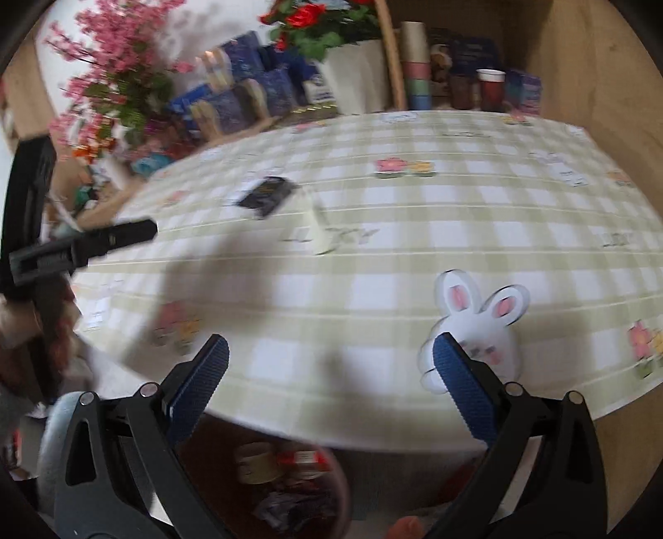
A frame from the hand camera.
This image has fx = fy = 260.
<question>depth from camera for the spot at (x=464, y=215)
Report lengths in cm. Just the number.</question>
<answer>22.3</answer>
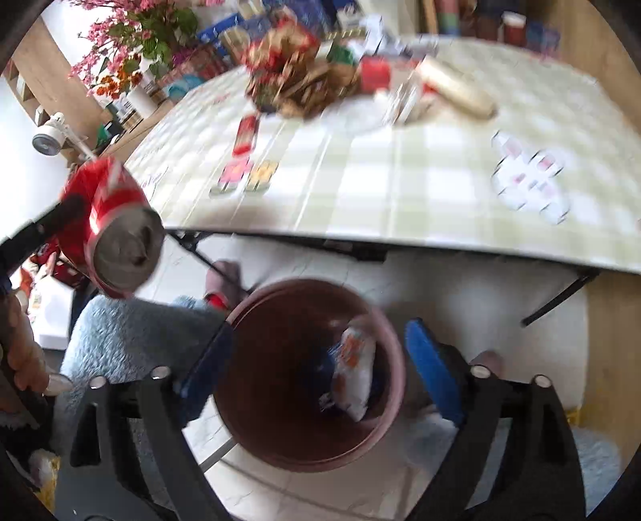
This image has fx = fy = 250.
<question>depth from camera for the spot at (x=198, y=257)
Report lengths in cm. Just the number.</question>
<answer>54.0</answer>
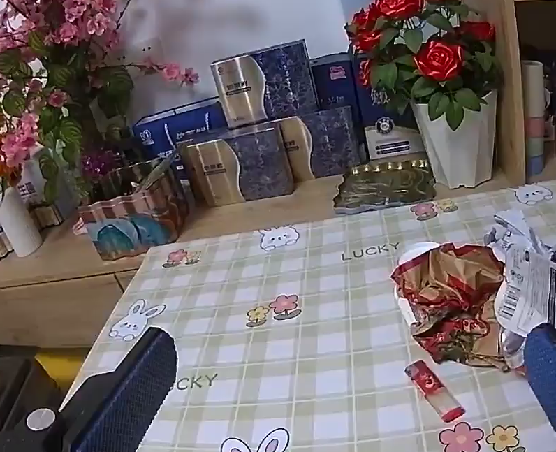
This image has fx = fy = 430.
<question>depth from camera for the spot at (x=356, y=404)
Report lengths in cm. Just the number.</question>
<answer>42.0</answer>
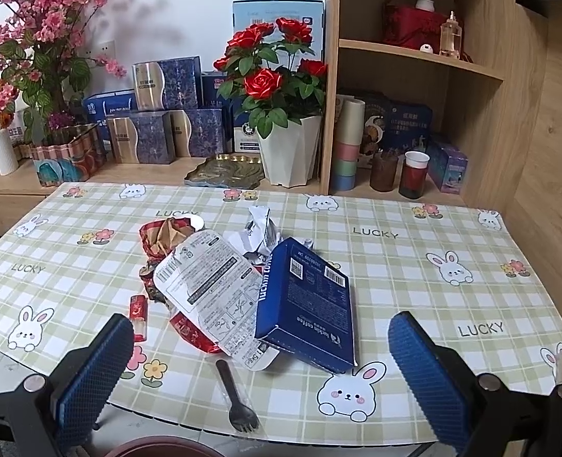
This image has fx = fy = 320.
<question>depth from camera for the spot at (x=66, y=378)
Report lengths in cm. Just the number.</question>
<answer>6.6</answer>
